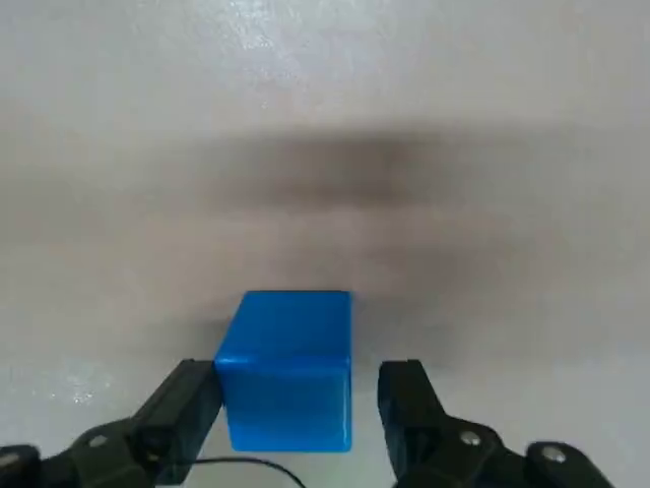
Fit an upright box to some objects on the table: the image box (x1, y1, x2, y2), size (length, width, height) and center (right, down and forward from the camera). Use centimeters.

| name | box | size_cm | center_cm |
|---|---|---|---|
| blue cube | [215, 291, 351, 452] | [4.7, 4.5, 5.1] | [-1.3, 5.0, 16.7] |

